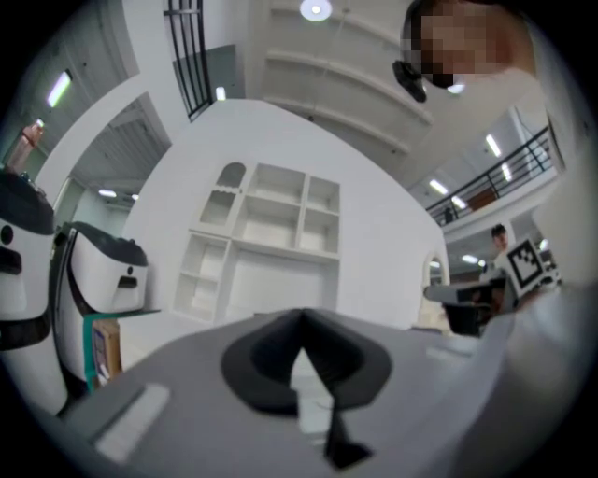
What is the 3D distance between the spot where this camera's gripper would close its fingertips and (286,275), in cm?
93.2

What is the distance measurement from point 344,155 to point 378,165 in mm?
4980

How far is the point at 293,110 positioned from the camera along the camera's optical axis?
141.36 inches

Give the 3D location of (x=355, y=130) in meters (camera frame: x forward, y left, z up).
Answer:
(3.959, -1.907, 3.800)

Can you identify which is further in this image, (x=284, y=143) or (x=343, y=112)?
(x=343, y=112)

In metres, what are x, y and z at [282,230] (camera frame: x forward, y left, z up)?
(1.107, 0.139, 0.078)

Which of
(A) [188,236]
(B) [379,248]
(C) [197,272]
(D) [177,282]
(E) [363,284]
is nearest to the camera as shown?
(D) [177,282]

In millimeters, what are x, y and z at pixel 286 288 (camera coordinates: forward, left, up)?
(983, 100, -355)

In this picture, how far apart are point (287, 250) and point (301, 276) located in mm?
289

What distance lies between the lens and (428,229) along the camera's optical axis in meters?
1.58

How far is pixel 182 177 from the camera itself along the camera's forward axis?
104.7cm

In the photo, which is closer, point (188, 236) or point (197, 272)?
point (188, 236)

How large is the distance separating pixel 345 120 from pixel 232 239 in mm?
5240

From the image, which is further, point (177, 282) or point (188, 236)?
point (188, 236)

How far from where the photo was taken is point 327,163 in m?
1.44

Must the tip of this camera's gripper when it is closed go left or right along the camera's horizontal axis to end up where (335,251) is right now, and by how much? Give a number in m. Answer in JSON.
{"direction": "right", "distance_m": 0.232}

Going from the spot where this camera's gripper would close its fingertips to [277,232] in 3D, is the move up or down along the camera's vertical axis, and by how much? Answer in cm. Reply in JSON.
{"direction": "up", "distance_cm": 10.8}

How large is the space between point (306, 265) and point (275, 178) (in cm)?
75.5

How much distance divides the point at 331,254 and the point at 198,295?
0.97 meters

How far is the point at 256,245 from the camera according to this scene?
0.82 m

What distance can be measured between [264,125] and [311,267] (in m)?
1.79

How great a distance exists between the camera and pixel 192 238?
75.5 centimetres

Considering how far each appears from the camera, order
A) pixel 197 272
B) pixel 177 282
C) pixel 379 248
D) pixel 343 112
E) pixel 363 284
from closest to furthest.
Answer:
1. pixel 177 282
2. pixel 197 272
3. pixel 363 284
4. pixel 379 248
5. pixel 343 112

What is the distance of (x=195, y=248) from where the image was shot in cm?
80.3

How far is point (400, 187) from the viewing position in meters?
1.66

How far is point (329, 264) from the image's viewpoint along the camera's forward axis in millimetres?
1024

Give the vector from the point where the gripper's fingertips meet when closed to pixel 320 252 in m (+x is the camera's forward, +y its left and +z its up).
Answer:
(0.751, -0.120, -0.025)
